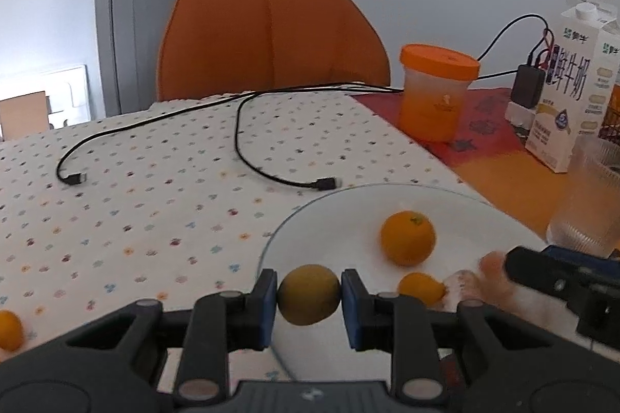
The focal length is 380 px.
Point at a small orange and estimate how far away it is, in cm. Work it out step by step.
Position in the image: (408, 234)
Endpoints: (380, 238), (435, 238)
Apparent size = 435 - 380 = 55 px
True size ≈ 3.8 cm
Depth = focal length × true size / apparent size = 380 × 3.8 / 55 = 26.3 cm
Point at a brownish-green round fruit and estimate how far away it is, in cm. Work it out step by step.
Position in the image: (308, 297)
Endpoints: (294, 269), (322, 319)
Apparent size = √((322 - 294)² + (319 - 269)²) = 57 px
True size ≈ 2.1 cm
Depth = focal length × true size / apparent size = 380 × 2.1 / 57 = 14.0 cm
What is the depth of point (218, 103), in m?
0.504
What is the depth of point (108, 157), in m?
0.365
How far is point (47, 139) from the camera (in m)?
0.394
